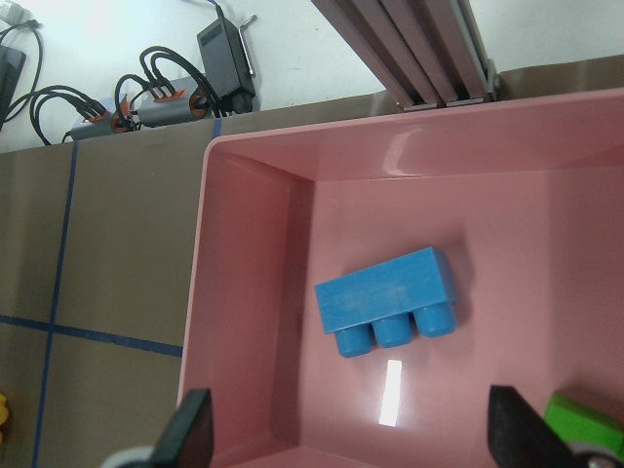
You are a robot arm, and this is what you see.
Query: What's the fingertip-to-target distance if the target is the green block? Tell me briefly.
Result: The distance separating the green block from the fingertips is 177 mm.
